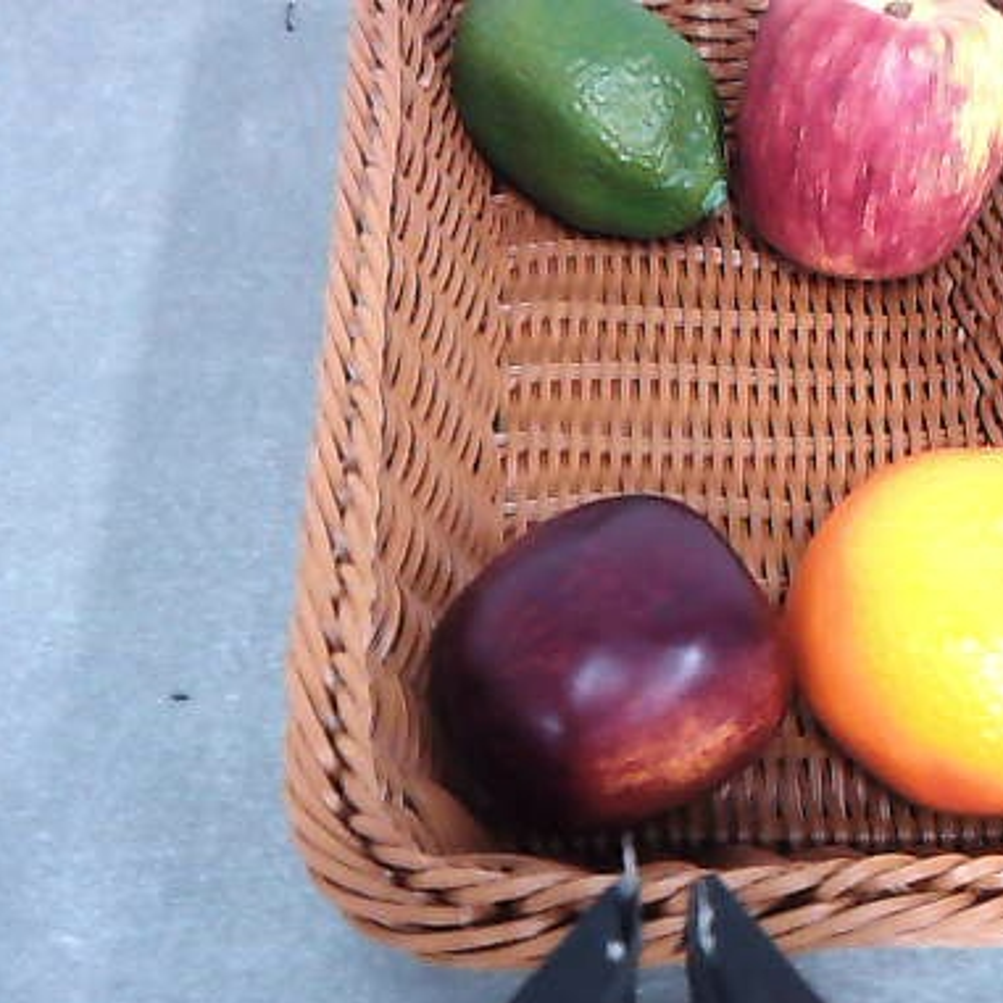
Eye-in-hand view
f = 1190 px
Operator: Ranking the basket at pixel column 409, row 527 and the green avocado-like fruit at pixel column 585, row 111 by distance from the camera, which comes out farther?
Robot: green avocado-like fruit
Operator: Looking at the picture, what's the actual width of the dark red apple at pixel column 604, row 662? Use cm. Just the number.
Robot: 7.0
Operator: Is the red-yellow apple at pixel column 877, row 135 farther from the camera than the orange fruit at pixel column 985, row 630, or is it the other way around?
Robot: red-yellow apple
